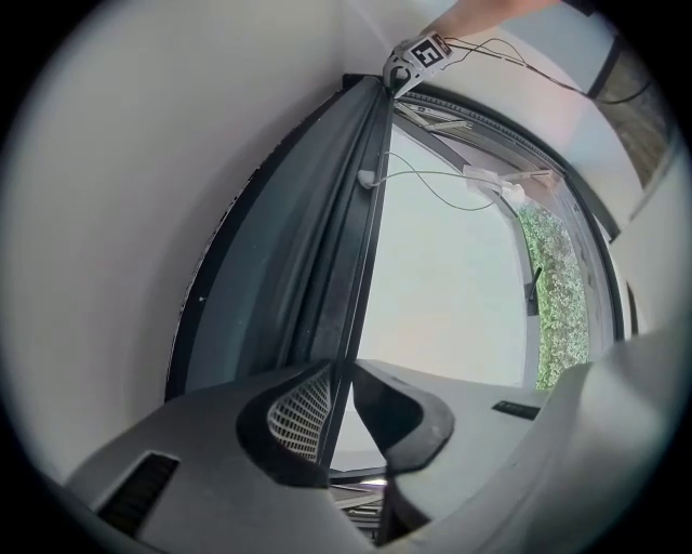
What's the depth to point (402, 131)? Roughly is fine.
41 cm.
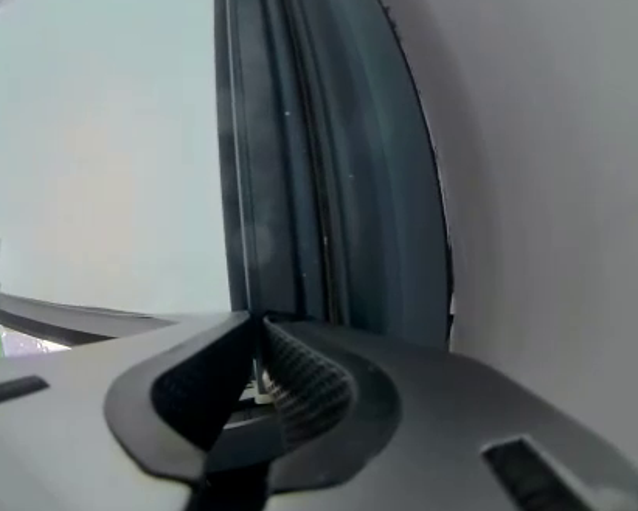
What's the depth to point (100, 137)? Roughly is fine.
16 cm.
